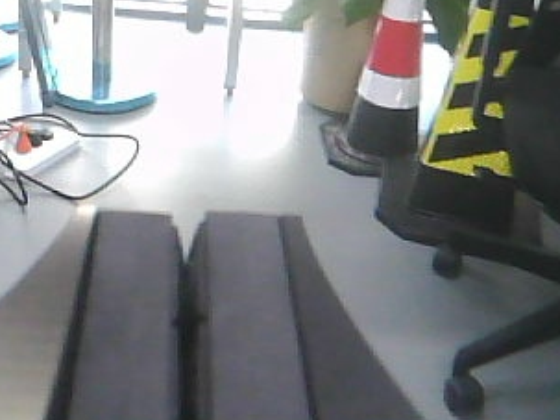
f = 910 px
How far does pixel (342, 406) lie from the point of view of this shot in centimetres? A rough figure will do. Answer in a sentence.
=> That's 9 cm.
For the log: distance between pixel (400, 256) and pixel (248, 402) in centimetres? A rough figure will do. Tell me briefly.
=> 176 cm or so.
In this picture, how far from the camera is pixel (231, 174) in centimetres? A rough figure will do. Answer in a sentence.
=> The camera is 203 cm from pixel (231, 174).
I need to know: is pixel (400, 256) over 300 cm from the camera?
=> No.
